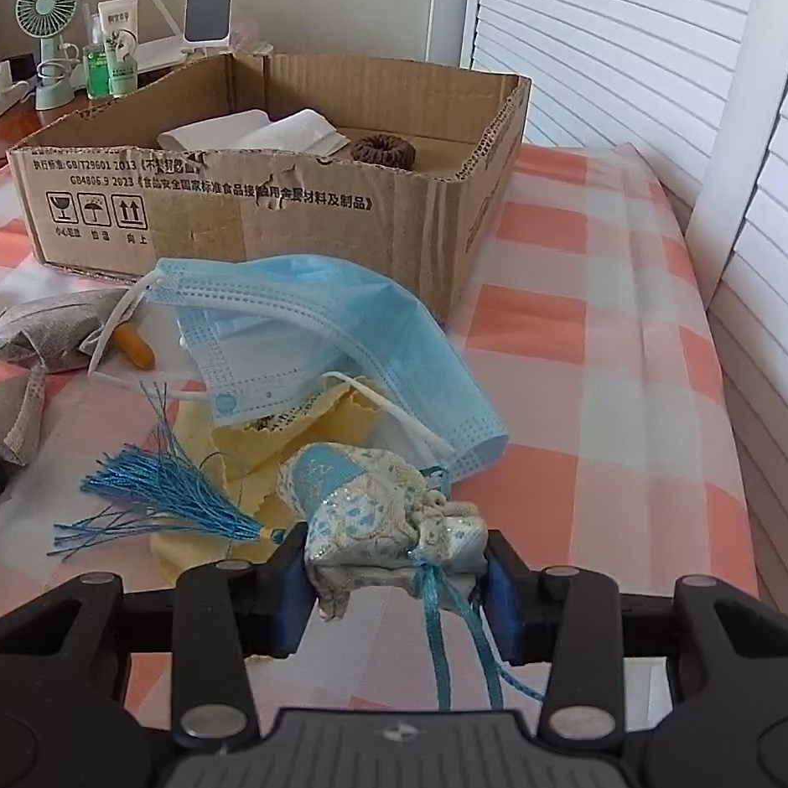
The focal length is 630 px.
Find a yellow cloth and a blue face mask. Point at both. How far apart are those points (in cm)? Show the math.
Yellow cloth: at (255, 448), depth ≈ 21.3 cm
Blue face mask: at (269, 326), depth ≈ 21.5 cm
Offset in the image plane ≈ 4.3 cm
Depth offset = 21.5 - 21.3 = 0.2 cm
Straight-line distance = sqrt(offset in the image plane^2 + depth offset^2) = sqrt(4.3^2 + 0.2^2) = 4.3 cm
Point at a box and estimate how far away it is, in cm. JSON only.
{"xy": [111, 201], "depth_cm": 28.1}
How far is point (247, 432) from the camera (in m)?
0.213
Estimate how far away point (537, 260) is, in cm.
34.9
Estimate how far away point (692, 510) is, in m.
0.219
